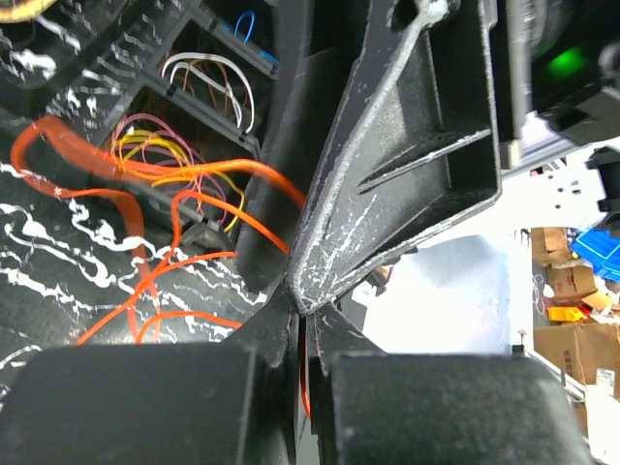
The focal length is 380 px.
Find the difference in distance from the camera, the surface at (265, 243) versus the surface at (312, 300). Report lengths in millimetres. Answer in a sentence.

My estimate is 24 millimetres.

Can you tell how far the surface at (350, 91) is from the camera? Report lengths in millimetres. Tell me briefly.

Somewhere near 104 millimetres.

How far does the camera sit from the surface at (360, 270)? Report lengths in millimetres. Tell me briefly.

About 110 millimetres.

